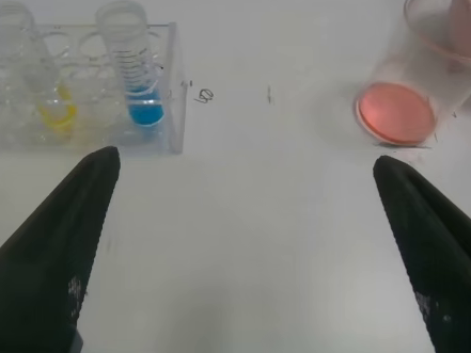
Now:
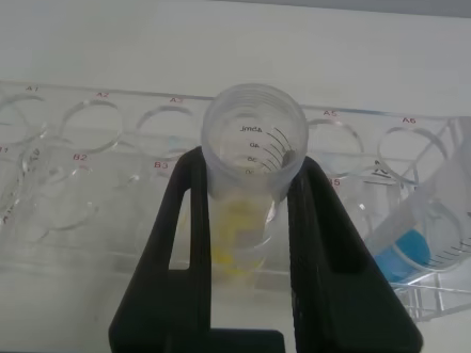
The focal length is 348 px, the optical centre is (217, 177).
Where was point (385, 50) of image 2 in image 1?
[195, 3]
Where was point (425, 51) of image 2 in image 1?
[223, 2]
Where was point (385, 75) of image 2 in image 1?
[191, 19]
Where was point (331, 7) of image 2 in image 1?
out of view
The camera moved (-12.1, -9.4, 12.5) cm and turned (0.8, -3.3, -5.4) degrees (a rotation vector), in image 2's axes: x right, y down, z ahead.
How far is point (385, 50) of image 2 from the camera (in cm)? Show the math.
Match in image 1: (195, 3)
Lens distortion: small
Corrected for the turn = (195, 3) rotated by (-0.8, 3.3, 5.4) degrees = (231, 9)
Shift in x = 231 − 385 = -154 px
Pixels from centre = 231 − 217 = 14 px
Depth = (focal length × move right − pixels from centre × move ahead) ÷ shift = (348 × (-12.1) − 14 × 12.5) ÷ (-154) = (-4210.8 − 175) ÷ (-154) = -4385.8 ÷ (-154) = 28.5 cm
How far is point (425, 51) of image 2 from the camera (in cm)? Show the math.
Match in image 1: (223, 2)
Lens distortion: small
Corrected for the turn = (223, 2) rotated by (-0.8, 3.3, 5.4) degrees = (259, 10)
Shift in x = 259 − 425 = -166 px
Pixels from centre = 259 − 217 = 42 px
Depth = (focal length × move right − pixels from centre × move ahead) ÷ shift = (348 × (-12.1) − 42 × 12.5) ÷ (-166) = (-4210.8 − 525) ÷ (-166) = -4735.8 ÷ (-166) = 28.5 cm
